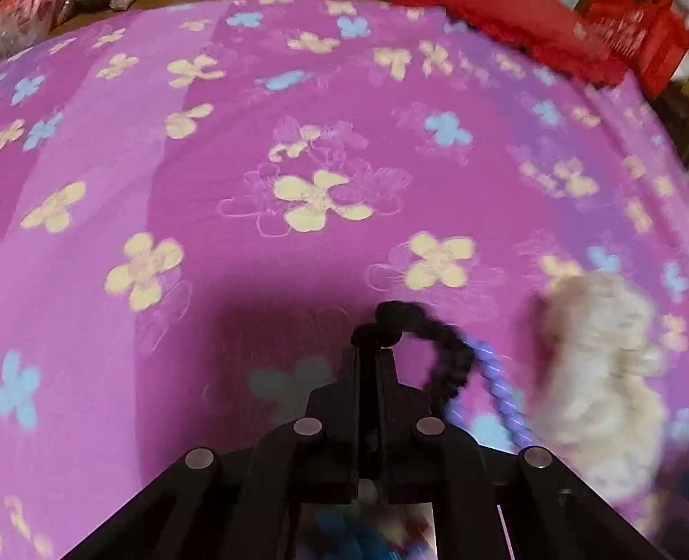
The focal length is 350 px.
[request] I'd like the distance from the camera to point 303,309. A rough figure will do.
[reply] About 15 cm.
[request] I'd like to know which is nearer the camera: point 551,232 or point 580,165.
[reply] Point 551,232.
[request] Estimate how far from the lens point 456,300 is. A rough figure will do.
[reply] About 16 cm.
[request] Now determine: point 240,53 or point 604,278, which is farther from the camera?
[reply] Point 240,53.
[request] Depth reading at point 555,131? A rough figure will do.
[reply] About 26 cm.
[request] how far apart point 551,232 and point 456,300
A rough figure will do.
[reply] About 10 cm.
